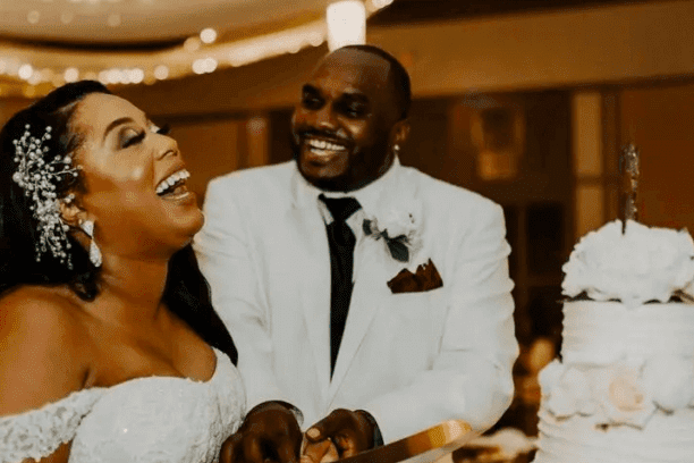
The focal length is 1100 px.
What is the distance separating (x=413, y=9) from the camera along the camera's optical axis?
903 cm

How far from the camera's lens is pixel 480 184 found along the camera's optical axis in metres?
8.91

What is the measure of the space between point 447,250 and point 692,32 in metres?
6.44

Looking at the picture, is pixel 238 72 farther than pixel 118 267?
Yes

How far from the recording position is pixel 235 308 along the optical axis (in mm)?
2583

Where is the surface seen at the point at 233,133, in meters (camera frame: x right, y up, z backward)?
(-1.00, 0.86, -9.63)

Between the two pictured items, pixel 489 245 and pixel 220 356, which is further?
pixel 489 245

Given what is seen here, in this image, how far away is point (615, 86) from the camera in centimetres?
860

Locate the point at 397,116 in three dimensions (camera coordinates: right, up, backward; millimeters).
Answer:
(121, 278, -2687)

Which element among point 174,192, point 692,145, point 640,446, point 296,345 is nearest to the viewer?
point 640,446

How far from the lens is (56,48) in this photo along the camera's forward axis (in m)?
9.25

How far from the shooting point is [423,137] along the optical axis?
9005mm

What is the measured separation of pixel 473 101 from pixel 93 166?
719 cm

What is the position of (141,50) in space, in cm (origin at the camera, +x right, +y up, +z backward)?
(-173, 152, -919)

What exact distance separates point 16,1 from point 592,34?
17.3ft

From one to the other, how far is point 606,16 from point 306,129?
6.50 m

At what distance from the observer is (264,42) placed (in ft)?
20.6

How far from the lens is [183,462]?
1906mm

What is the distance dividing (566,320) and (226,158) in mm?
8027

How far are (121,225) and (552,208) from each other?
7037mm

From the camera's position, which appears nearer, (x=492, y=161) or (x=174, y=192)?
(x=174, y=192)

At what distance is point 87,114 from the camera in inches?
76.5

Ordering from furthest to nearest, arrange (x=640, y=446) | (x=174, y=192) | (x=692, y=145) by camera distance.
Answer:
1. (x=692, y=145)
2. (x=174, y=192)
3. (x=640, y=446)
